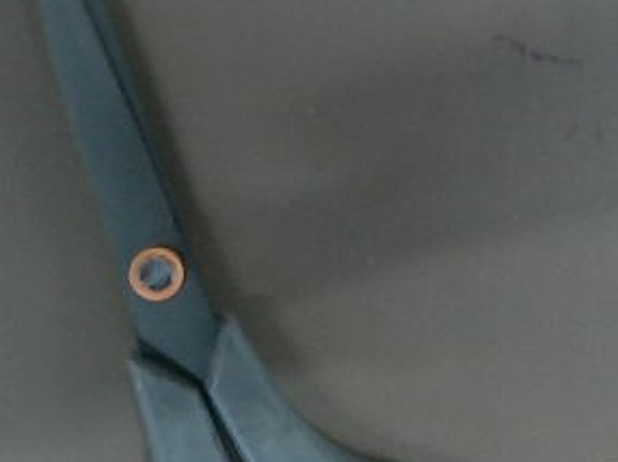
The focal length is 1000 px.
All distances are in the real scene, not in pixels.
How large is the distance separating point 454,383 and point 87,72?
0.101 metres

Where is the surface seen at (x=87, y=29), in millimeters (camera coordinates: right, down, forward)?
(-42, -39, 188)

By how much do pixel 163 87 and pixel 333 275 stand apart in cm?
5.2

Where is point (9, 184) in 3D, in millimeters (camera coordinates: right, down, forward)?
(-60, -9, 195)

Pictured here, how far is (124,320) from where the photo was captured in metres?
0.206

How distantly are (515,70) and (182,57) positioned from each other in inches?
2.62

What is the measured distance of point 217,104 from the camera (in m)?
0.197

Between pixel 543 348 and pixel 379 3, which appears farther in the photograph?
pixel 543 348

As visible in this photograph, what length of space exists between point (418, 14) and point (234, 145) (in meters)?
0.044

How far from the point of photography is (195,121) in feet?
0.648

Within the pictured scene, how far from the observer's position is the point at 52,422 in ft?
0.684

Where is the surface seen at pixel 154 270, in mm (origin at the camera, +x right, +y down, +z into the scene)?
(-31, 8, 199)

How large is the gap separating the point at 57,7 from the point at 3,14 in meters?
0.011

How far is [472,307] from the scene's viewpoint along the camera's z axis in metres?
0.215

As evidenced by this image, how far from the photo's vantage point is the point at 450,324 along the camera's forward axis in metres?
0.215

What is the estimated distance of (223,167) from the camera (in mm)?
200

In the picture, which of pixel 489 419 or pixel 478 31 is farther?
pixel 489 419

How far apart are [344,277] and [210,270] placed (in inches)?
1.10

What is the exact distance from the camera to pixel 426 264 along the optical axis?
0.693 feet

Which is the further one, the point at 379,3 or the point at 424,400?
the point at 424,400

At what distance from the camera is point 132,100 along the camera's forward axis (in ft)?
0.635
